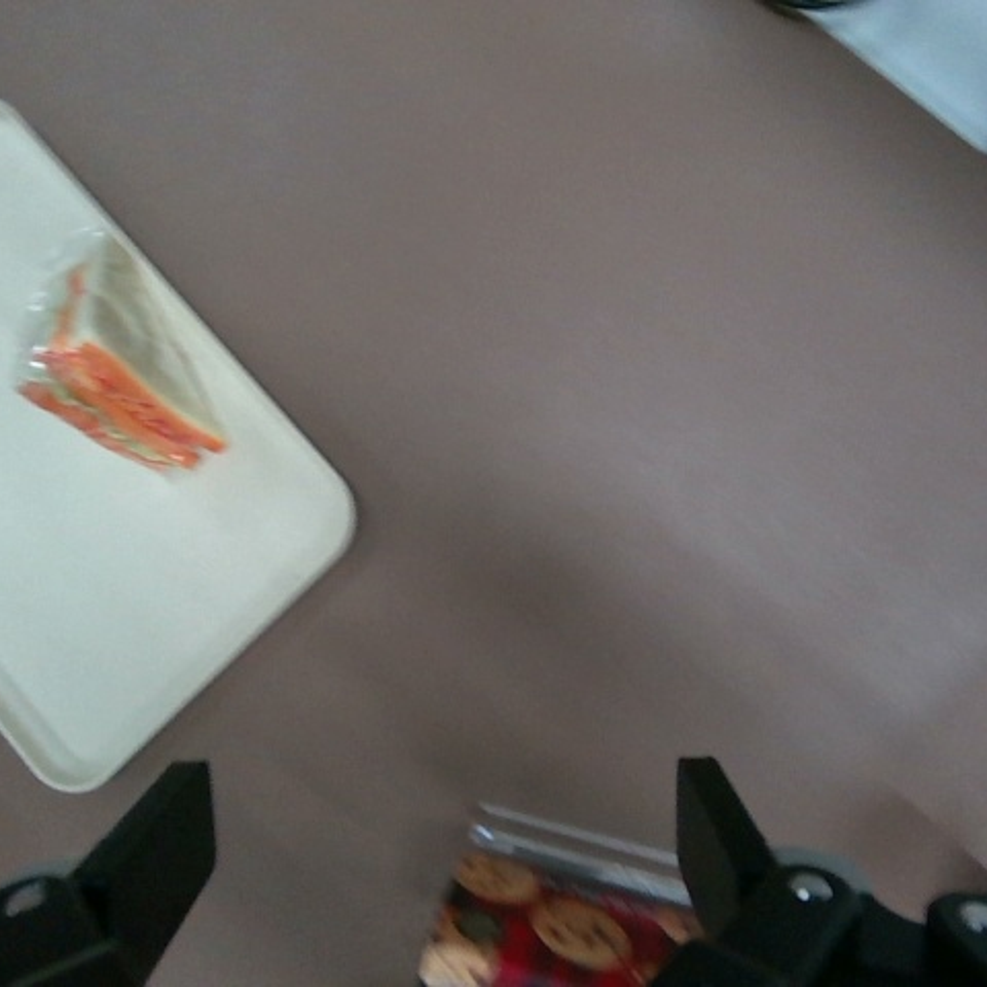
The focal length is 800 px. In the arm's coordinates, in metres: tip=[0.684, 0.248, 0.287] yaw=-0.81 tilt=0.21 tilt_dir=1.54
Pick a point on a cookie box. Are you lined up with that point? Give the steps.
Cookie box: pixel (543, 928)
Where the gripper would land: (568, 600)
Offset right in the picture: about -0.009 m
Offset up in the picture: about -0.146 m
Picture right, in the arm's axes = (cos(yaw), sin(yaw)) = (cos(-0.81), sin(-0.81)) = (0.689, -0.724)
Picture up, in the arm's axes = (-sin(yaw), cos(yaw)) = (0.724, 0.689)
Move = offset right * picture right + offset up * picture up = -0.009 * (0.689, -0.724) + (-0.146) * (0.724, 0.689) = (-0.112, -0.094) m
Target = tip + move = (0.684, 0.248) + (-0.112, -0.094) = (0.572, 0.154) m
Distance to move = sqrt((-0.112)^2 + (-0.094)^2) = 0.146 m
Lined up (within 0.02 m)? 0.146 >= 0.02, so no
